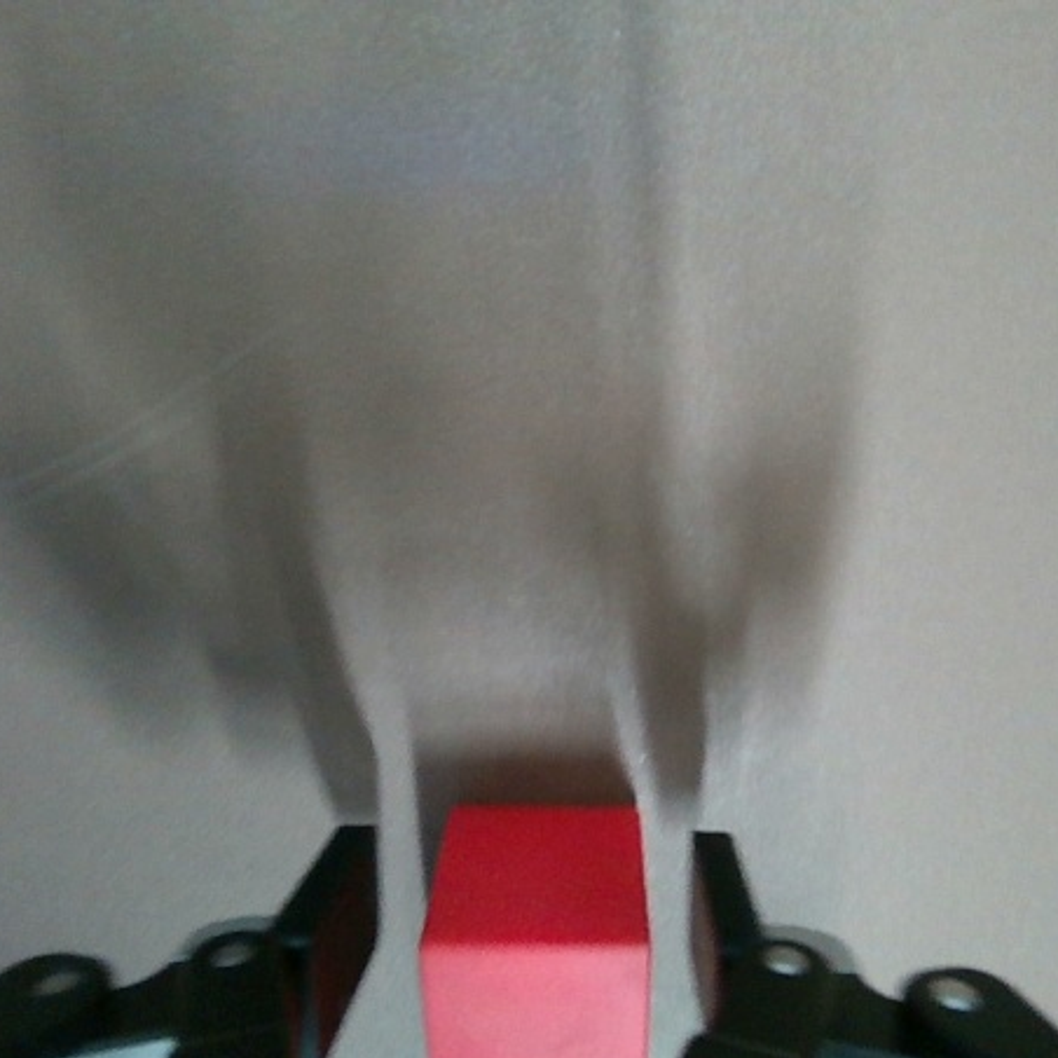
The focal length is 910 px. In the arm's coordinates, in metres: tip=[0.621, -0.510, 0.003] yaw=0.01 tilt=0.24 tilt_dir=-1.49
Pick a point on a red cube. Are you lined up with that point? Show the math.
Red cube: at (539, 972)
Where the gripper would land: (533, 914)
Gap right in the image ≈ 0.002 m
Gap up in the image ≈ 0.017 m (measured in the arm's xy plane; from this camera angle, the point appears below the landing spot)
Image right, in the arm's axes = (cos(yaw), sin(yaw)) = (cos(0.01), sin(0.01)) = (1.000, 0.010)
Image up, in the arm's axes = (-sin(yaw), cos(yaw)) = (-0.010, 1.000)
Move = gap right × image right + gap up × image up = 0.002 × (1.000, 0.010) + 0.017 × (-0.010, 1.000) = (0.002, 0.017) m
New position = tip + move = (0.621, -0.510) + (0.002, 0.017) = (0.623, -0.493) m
Length of the move = √(0.002² + 0.017²) = 0.017 m
Lined up (within 0.02 m)? 0.017 < 0.02, so yes
